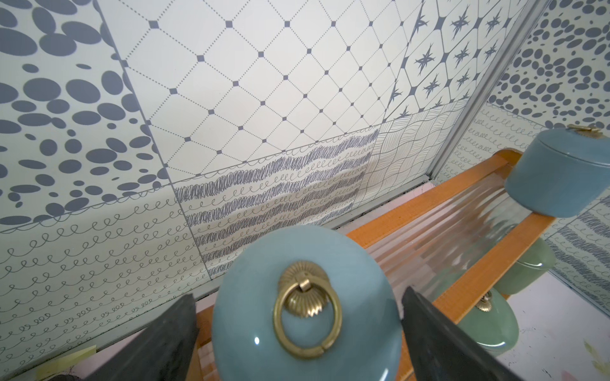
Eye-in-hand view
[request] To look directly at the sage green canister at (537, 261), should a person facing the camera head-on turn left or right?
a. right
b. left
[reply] b
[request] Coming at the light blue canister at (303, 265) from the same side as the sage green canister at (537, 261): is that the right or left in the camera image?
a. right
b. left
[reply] a
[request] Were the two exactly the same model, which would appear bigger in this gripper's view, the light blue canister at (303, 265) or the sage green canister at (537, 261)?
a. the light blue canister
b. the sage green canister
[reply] a
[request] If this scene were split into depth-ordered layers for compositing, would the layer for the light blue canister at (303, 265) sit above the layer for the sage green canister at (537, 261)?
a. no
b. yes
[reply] b
